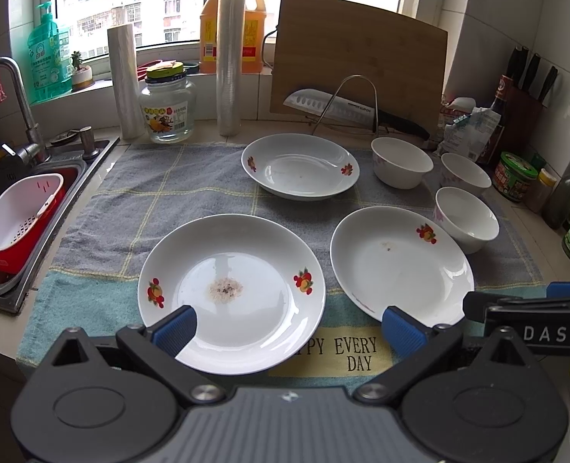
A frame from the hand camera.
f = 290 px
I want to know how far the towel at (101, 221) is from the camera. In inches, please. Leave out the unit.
13.8
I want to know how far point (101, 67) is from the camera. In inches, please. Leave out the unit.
22.0
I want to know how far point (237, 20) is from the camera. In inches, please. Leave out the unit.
15.4
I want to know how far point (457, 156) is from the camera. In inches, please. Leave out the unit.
18.9
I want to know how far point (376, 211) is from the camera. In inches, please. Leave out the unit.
14.2
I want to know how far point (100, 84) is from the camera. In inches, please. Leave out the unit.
20.9
